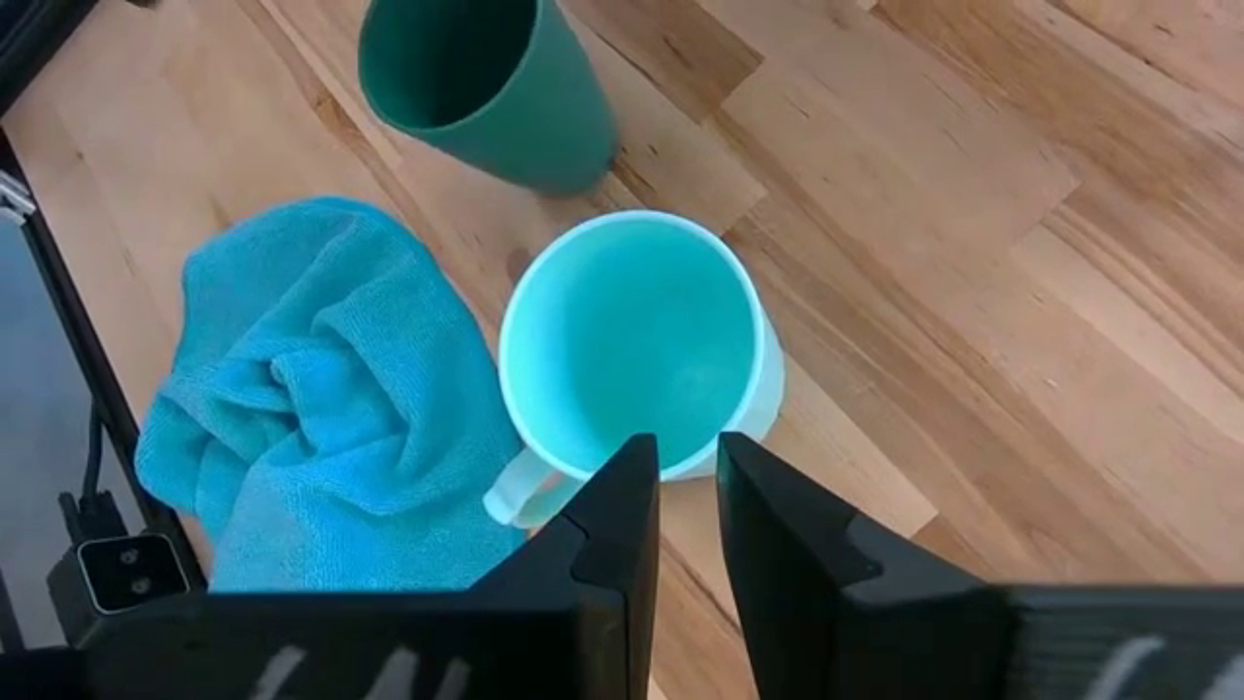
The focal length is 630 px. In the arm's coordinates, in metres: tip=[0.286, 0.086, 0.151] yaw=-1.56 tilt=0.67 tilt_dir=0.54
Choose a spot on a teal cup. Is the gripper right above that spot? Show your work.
Teal cup: at (477, 78)
Where the gripper would land: (806, 473)
Gap right in the picture ≈ -0.124 m
Gap up in the picture ≈ 0.170 m
Picture right, in the arm's axes = (cos(yaw), sin(yaw)) = (cos(-1.56), sin(-1.56)) = (0.011, -1.000)
Picture up, in the arm's axes = (-sin(yaw), cos(yaw)) = (1.000, 0.011)
Move = gap right × picture right + gap up × picture up = -0.124 × (0.011, -1.000) + 0.170 × (1.000, 0.011) = (0.169, 0.126) m
New position = tip + move = (0.286, 0.086) + (0.169, 0.126) = (0.455, 0.212) m
Distance to move = √(0.169² + 0.126²) = 0.211 m
Lined up (within 0.02 m)? 0.211 ≥ 0.02, so no
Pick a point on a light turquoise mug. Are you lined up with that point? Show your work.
Light turquoise mug: at (642, 350)
Where the gripper would land: (806, 473)
Gap right in the picture ≈ -0.066 m
Gap up in the picture ≈ 0.054 m
Picture right, in the arm's axes = (cos(yaw), sin(yaw)) = (cos(-1.56), sin(-1.56)) = (0.011, -1.000)
Picture up, in the arm's axes = (-sin(yaw), cos(yaw)) = (1.000, 0.011)
Move = gap right × picture right + gap up × picture up = -0.066 × (0.011, -1.000) + 0.054 × (1.000, 0.011) = (0.053, 0.067) m
New position = tip + move = (0.286, 0.086) + (0.053, 0.067) = (0.339, 0.153) m
Distance to move = √(0.053² + 0.067²) = 0.085 m
Lined up (within 0.02 m)? 0.085 ≥ 0.02, so no
